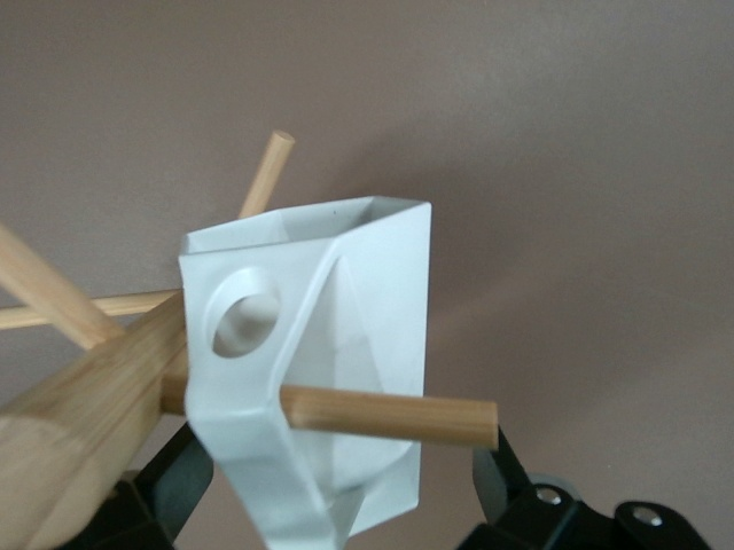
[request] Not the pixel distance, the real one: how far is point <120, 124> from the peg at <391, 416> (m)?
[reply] 0.338 meters.
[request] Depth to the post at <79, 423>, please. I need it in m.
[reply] 0.076 meters.
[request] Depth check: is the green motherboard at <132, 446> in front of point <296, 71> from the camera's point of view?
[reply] Green motherboard not found.
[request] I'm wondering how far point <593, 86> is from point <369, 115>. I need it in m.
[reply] 0.195 meters.
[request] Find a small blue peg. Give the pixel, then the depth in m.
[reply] Not in frame.
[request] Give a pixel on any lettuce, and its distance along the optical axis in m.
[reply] Lettuce not found.
